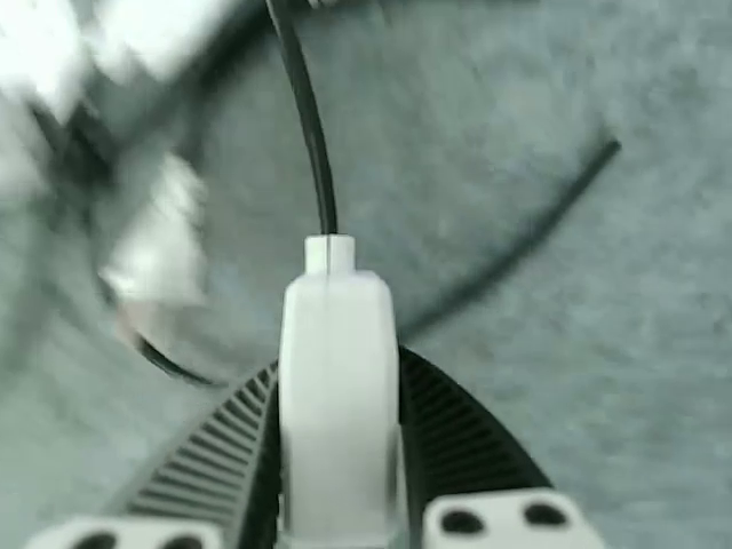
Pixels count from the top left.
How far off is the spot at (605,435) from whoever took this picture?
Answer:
16.5 cm
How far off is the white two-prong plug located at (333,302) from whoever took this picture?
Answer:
10.9 cm
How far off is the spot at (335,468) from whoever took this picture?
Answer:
10.1 cm
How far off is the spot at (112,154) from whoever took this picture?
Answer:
15.8 cm
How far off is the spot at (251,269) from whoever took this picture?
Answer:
16.1 cm
